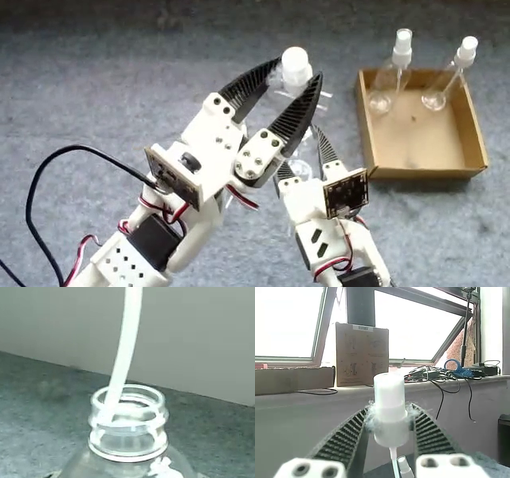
the surface at column 157, row 461 distance from lens (cm): 11.1
the surface at column 199, row 426 distance from lens (cm): 41.7
depth of the surface at column 183, row 467 (cm): 11.6
line length the surface at column 91, row 334 to the surface at column 183, row 467 (cm): 41.0
